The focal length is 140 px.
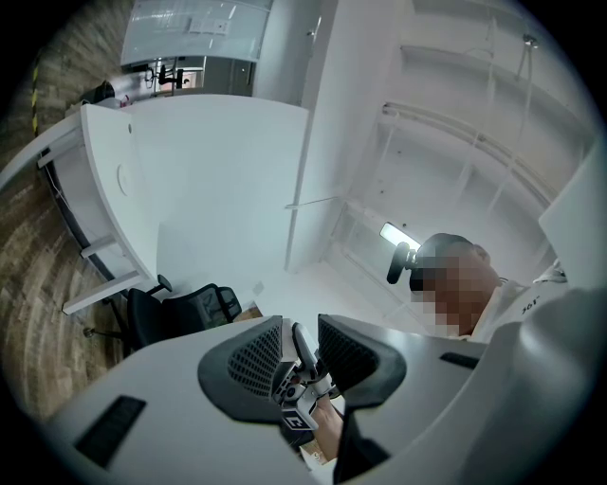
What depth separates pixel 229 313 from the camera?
124.9 cm

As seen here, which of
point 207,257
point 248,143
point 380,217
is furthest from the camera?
point 380,217

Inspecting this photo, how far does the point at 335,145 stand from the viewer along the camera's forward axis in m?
1.475

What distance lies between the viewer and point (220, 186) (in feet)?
3.459

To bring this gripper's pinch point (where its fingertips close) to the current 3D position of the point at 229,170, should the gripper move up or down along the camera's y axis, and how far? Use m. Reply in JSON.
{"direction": "up", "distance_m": 0.647}

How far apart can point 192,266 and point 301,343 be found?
5.188 ft

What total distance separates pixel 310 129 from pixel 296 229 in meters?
1.216

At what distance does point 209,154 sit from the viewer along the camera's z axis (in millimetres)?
853

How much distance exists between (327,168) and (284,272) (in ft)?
5.919

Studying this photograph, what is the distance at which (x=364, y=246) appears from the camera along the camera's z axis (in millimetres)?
2441

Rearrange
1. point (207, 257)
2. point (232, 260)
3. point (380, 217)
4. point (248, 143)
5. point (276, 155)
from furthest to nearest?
point (380, 217)
point (232, 260)
point (207, 257)
point (276, 155)
point (248, 143)

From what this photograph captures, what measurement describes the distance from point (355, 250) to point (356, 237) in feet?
0.880

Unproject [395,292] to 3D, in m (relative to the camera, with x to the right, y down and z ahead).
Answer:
(1.584, 0.849, 2.141)

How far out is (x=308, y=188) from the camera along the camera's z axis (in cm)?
163.3

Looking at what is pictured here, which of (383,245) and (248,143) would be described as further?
(383,245)

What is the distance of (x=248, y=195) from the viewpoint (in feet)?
4.172

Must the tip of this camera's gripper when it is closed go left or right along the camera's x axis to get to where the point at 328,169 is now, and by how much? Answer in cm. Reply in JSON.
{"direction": "right", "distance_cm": 30.2}

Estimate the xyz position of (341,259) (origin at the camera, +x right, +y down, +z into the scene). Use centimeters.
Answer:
(75.4, 32.0, 275.8)

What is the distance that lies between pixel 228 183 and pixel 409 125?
7.648 ft

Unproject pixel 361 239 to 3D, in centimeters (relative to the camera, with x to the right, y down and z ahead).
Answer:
(103.2, -6.7, 243.6)

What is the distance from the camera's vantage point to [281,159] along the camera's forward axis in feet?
4.114

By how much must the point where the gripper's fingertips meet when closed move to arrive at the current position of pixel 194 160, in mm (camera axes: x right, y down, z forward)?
(-801, -657, 700)

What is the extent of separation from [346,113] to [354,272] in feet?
8.244

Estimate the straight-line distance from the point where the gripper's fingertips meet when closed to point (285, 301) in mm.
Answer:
2343

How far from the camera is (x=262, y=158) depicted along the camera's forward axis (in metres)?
1.138

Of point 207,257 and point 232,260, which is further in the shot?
point 232,260
